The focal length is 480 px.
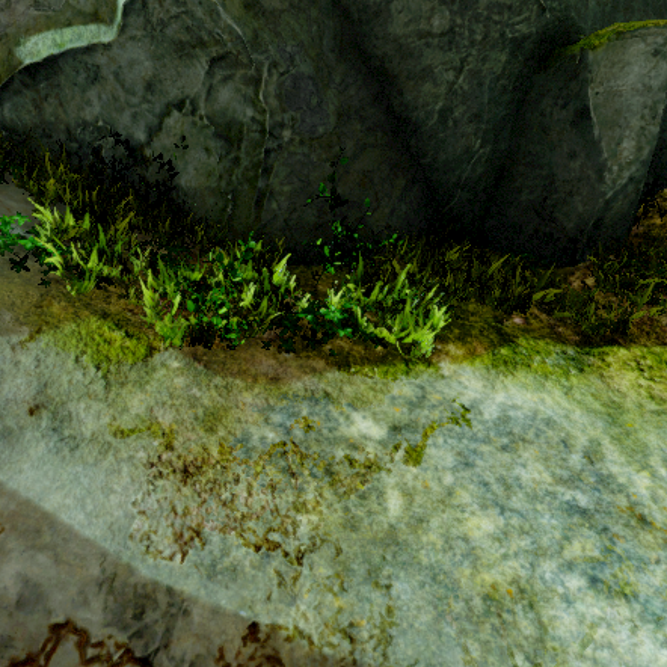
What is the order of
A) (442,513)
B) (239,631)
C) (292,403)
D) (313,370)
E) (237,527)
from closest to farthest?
1. (239,631)
2. (237,527)
3. (442,513)
4. (292,403)
5. (313,370)

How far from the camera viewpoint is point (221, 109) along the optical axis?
17.7 feet

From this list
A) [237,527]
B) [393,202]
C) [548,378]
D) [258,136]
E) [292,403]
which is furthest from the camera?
[393,202]

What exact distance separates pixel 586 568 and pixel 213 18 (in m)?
5.64

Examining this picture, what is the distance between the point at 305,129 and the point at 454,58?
177 centimetres

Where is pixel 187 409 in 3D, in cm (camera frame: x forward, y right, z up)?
(365, -115, -60)

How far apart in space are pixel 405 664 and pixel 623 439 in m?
2.52

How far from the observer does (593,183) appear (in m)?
5.52

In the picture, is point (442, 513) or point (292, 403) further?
point (292, 403)

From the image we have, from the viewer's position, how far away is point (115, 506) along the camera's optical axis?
2.99m

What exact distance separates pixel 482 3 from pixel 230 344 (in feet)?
14.1

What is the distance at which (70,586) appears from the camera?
2.61 meters

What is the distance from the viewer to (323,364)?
4.30 m

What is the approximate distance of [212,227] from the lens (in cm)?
552

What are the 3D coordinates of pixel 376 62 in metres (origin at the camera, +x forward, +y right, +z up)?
(5.85, 0.45, 3.06)

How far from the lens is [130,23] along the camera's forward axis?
5.02m

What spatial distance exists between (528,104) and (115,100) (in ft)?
15.2

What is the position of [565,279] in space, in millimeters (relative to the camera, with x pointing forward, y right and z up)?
(5876, 2620, 582)

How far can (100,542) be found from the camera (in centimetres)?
281

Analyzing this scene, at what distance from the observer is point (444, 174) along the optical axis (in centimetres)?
631

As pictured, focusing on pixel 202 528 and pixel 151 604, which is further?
pixel 202 528

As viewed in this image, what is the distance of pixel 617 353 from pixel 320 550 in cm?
345

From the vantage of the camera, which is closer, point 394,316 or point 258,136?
point 394,316
